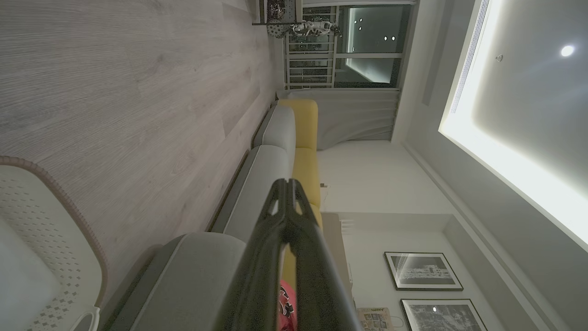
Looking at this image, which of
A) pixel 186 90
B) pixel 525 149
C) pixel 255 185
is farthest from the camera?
pixel 525 149

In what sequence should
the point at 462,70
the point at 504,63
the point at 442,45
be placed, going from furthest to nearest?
1. the point at 442,45
2. the point at 462,70
3. the point at 504,63

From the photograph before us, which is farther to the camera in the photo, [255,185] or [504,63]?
[504,63]

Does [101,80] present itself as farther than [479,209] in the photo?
No

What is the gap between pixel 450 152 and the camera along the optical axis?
3046 millimetres

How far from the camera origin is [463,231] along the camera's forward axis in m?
2.369

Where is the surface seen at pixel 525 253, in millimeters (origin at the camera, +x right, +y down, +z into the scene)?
(2168, 884, 1939)

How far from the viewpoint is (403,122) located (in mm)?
3982

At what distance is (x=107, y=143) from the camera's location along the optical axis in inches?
21.80

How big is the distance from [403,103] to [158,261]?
4.124m

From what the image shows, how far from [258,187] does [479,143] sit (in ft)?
9.305

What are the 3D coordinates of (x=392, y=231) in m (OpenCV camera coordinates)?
(1.223, 0.893, 2.711)

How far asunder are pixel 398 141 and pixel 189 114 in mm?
4057

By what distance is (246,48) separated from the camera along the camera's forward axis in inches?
74.36

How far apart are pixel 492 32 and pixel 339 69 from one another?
210.4cm

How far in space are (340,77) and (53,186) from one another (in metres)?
4.174

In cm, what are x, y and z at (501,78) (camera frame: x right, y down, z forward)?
(237.1, -89.1, 241.4)

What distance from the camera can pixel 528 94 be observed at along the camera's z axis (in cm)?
201.6

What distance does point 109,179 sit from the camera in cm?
56.0

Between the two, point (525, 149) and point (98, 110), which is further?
point (525, 149)

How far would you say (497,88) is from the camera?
8.100 feet

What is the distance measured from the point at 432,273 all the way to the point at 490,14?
3.046m

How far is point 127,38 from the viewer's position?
0.607 metres
